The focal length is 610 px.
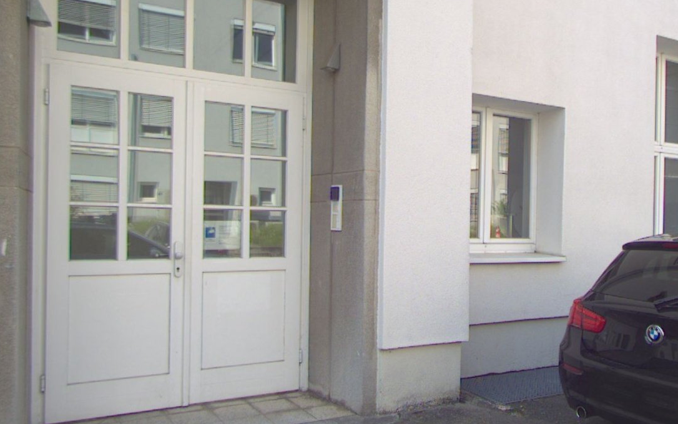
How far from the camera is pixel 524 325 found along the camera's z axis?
5806 millimetres

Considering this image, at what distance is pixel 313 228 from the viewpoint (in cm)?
501

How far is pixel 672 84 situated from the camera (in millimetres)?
7835

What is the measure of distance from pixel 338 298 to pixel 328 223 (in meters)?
0.58

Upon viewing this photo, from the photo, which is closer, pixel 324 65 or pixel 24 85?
pixel 24 85

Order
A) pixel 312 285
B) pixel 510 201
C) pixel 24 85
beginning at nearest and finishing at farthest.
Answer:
pixel 24 85 → pixel 312 285 → pixel 510 201

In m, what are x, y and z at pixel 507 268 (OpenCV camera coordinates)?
(1.61, 0.52, 5.72)

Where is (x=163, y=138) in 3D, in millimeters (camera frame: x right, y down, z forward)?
(-1248, -503, 4544)

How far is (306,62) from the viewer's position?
5.08 metres

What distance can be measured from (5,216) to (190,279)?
141 cm

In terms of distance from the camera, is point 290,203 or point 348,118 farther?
point 290,203

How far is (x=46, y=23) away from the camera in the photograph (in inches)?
168

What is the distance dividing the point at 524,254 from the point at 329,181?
2.47 m

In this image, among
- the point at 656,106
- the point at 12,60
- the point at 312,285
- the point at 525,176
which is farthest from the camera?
the point at 656,106

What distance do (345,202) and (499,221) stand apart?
9.29 feet

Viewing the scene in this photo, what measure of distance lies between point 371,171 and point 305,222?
2.85 feet

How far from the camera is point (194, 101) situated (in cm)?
465

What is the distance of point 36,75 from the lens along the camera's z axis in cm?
421

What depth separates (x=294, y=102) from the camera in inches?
197

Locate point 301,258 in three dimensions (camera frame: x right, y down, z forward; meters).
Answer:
(-0.30, 0.36, 5.05)

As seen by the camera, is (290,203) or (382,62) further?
(290,203)

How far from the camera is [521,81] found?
226 inches

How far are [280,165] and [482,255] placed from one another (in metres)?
1.98
